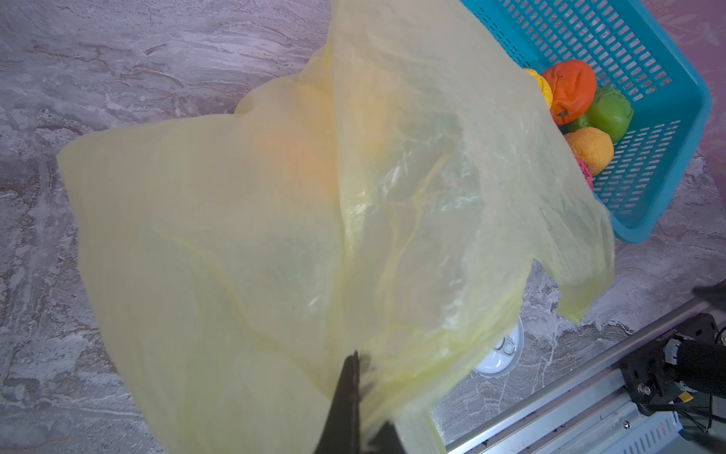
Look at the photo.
How far is pixel x=293, y=49 from me, looking through this camera?
(A) 31.7 cm
(B) 14.6 cm
(C) 9.9 cm
(D) 21.5 cm
=> (A) 31.7 cm
I'd like the distance from the camera to pixel x=594, y=137.
(A) 7.3 cm
(B) 32.6 cm
(C) 15.4 cm
(D) 68.9 cm
=> (B) 32.6 cm
Pixel x=594, y=137 to pixel x=369, y=433, how far?
(A) 86.8 cm
(B) 60.8 cm
(C) 42.6 cm
=> (C) 42.6 cm
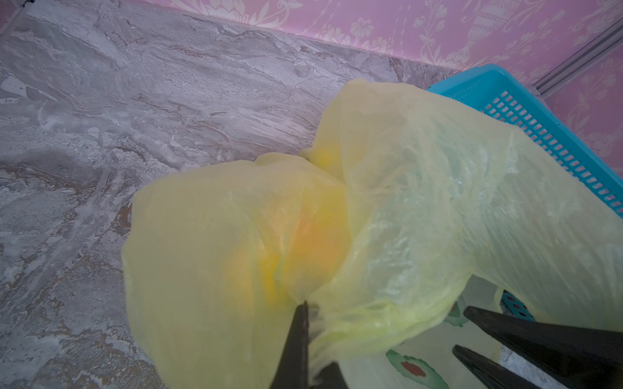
How far is pixel x=375, y=67 from me, looking through this camera?
(A) 47.2 cm
(B) 71.6 cm
(C) 31.1 cm
(D) 20.5 cm
=> (A) 47.2 cm
I'd like the distance from the camera to pixel x=557, y=41.
(A) 96.3 cm
(B) 54.1 cm
=> (B) 54.1 cm
Pixel x=277, y=55 to pixel x=67, y=94, how far?
(A) 61.4 cm
(B) 31.0 cm
(C) 121.4 cm
=> (B) 31.0 cm
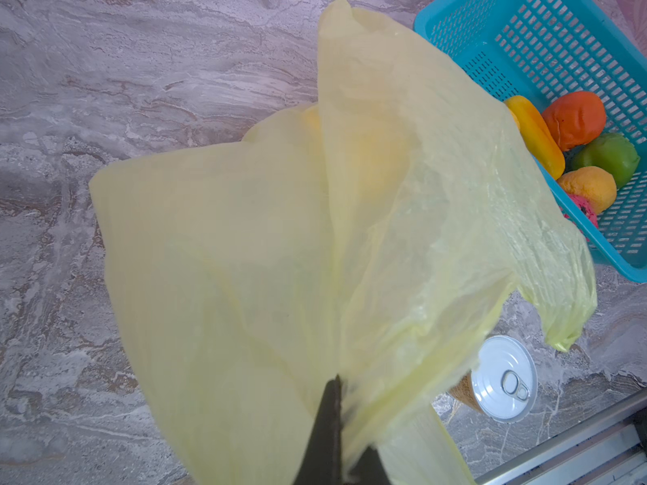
How far is pixel x=149, y=454 from me, looking through this camera?
(A) 17.1 cm
(B) 26.0 cm
=> (B) 26.0 cm
I'd like the distance from the camera to pixel x=35, y=367.
(A) 52.3 cm
(B) 26.3 cm
(C) 6.6 cm
(D) 13.2 cm
=> (B) 26.3 cm
Pixel x=310, y=64 to pixel x=35, y=367, how far?
(A) 41.9 cm
(B) 81.5 cm
(C) 158.6 cm
=> (A) 41.9 cm
